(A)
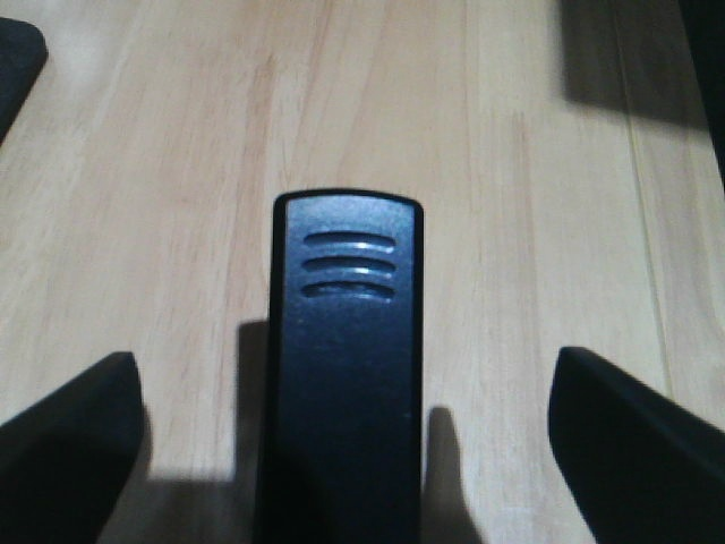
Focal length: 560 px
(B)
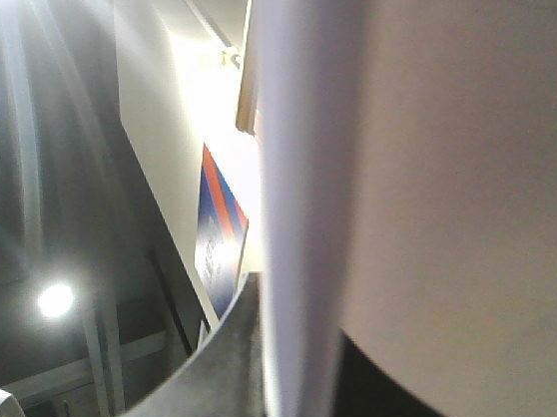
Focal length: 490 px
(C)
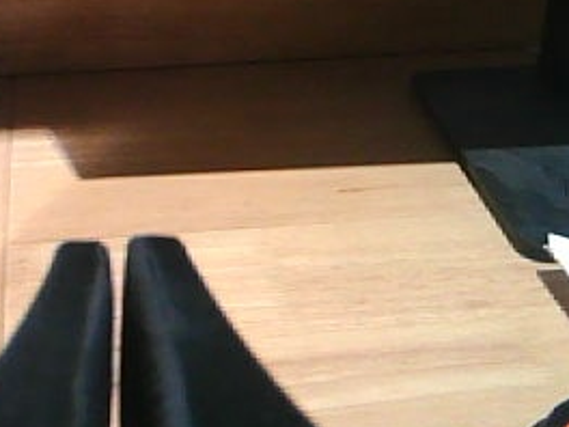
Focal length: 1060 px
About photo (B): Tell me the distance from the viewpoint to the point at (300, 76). 2.7 inches
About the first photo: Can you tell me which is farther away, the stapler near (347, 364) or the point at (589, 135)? the point at (589, 135)
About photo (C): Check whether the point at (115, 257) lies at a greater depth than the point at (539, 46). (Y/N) N
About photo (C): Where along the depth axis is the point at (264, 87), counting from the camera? 25.3 inches
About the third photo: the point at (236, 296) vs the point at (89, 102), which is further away the point at (89, 102)
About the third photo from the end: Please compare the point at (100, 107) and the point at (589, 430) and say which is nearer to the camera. the point at (589, 430)
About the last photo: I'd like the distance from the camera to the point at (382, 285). 19.4 inches
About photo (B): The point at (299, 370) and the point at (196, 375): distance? 0.6 inches
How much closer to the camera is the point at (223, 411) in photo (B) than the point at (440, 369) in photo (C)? 15.2 inches
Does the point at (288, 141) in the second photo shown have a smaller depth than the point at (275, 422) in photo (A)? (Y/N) Y
